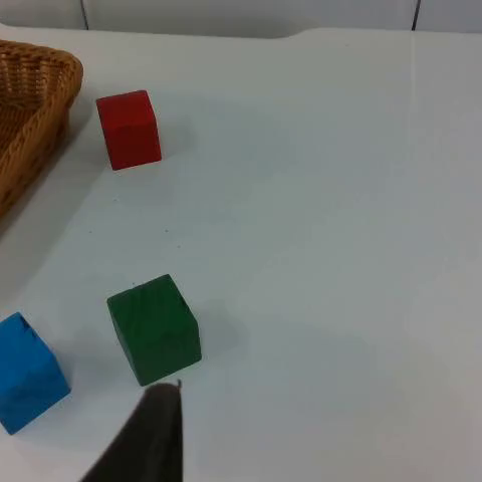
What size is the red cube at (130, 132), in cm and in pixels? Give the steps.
True size ≈ 6.6 cm
Edge pixels: (122, 94), (137, 165)
Size in pixels = √((137 - 122)² + (165 - 94)²) = 73 px
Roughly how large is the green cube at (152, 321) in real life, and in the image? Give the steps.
True size ≈ 6.7 cm
Edge pixels: (137, 287), (175, 371)
Size in pixels = √((175 - 137)² + (371 - 287)²) = 92 px
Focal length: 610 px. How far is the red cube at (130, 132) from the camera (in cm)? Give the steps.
Depth = focal length · true size / size in pixels = 610 · 6.6 / 73 = 55.2 cm
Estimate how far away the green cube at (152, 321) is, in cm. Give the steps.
Depth = focal length · true size / size in pixels = 610 · 6.7 / 92 = 44.4 cm
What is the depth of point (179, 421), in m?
0.105
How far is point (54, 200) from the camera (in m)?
0.564
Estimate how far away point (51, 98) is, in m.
0.552
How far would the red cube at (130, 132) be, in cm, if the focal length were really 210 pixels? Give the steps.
Depth = focal length · true size / size in pixels = 210 · 6.6 / 73 = 19.0 cm
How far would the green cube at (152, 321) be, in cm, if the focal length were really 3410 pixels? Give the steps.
Depth = focal length · true size / size in pixels = 3410 · 6.7 / 92 = 248.3 cm
